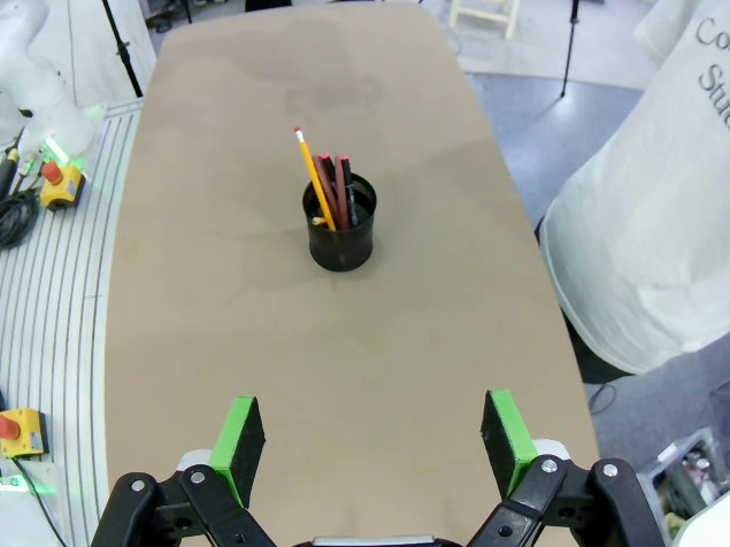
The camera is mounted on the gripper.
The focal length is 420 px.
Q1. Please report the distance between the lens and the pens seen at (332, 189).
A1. 47.7 cm

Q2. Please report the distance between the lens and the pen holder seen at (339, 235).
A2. 45.4 cm

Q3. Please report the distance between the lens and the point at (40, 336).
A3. 59.8 cm

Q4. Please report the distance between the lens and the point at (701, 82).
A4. 30.6 cm

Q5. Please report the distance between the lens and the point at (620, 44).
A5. 260.0 cm

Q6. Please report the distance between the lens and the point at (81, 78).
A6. 125.4 cm

